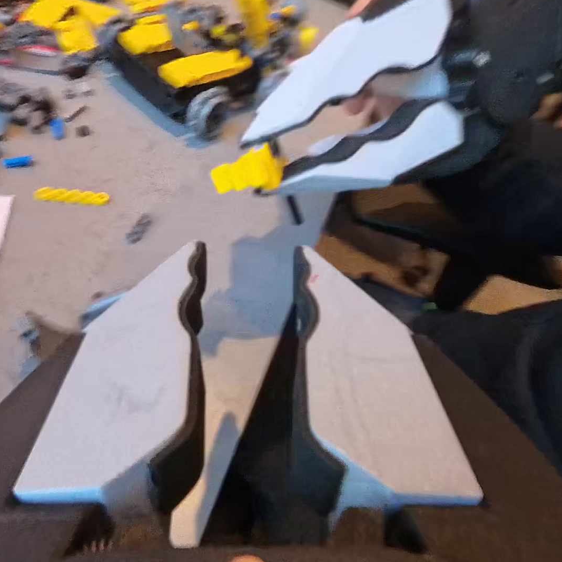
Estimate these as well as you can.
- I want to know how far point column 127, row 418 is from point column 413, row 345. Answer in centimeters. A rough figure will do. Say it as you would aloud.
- six centimetres
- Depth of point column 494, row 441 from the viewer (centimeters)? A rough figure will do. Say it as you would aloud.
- seven centimetres
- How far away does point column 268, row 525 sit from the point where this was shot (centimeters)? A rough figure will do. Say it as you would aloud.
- twenty-three centimetres
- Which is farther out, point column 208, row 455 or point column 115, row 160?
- point column 115, row 160
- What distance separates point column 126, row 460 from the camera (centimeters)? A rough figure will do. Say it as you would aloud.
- seven centimetres
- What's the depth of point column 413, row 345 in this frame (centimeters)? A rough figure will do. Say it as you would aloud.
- nine centimetres
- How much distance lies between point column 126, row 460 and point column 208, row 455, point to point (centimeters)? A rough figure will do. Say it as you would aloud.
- fourteen centimetres
